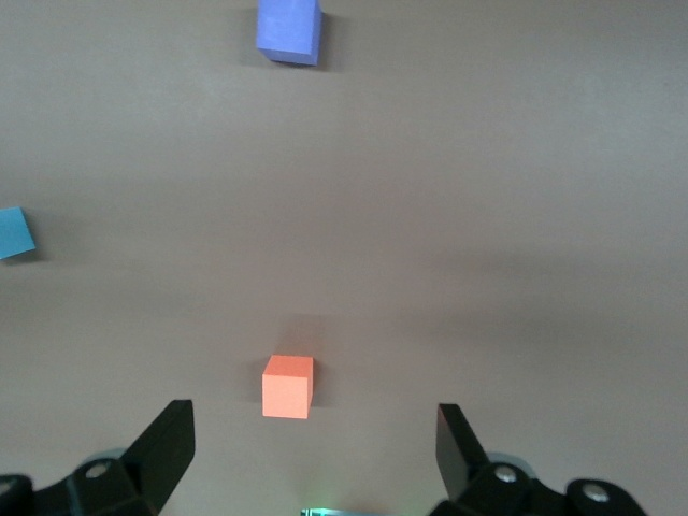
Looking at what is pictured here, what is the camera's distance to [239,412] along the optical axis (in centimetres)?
63.1

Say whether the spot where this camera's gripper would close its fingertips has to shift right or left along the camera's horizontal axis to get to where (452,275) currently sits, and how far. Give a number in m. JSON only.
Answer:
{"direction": "right", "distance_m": 0.153}

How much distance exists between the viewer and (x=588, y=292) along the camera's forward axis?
561 millimetres

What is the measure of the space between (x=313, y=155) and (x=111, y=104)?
0.263m

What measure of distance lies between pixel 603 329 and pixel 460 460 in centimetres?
56.2

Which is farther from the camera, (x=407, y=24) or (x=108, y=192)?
(x=108, y=192)

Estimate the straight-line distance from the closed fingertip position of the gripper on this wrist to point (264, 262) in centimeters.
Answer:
42.0

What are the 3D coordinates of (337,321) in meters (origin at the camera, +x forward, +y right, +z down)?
(0.586, -0.014, 0.088)

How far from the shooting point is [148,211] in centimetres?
55.5

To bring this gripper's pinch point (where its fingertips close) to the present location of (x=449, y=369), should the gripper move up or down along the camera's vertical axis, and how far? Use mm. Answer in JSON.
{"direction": "down", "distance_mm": 98}

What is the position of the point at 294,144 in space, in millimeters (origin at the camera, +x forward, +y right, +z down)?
(526, -67, -146)

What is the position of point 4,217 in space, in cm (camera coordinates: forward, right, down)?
(53.9, -44.7, -5.5)

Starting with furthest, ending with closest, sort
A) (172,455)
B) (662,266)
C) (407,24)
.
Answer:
1. (662,266)
2. (407,24)
3. (172,455)

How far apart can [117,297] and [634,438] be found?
2.581ft

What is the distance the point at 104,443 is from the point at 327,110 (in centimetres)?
61.4

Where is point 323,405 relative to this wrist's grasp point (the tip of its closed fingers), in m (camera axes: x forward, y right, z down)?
(0.459, -0.025, 0.159)

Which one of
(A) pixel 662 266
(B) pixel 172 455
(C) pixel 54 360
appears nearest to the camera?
(B) pixel 172 455

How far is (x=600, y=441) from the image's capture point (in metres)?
0.620

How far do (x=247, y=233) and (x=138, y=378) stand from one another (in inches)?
11.35

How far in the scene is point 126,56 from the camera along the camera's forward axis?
50.6 cm

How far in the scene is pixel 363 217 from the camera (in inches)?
21.52

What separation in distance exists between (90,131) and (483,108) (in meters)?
0.497

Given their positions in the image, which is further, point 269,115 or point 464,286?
point 464,286

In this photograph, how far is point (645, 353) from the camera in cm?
58.0

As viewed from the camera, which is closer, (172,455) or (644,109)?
(172,455)

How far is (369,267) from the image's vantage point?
1.848 feet

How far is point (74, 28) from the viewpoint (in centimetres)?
50.0
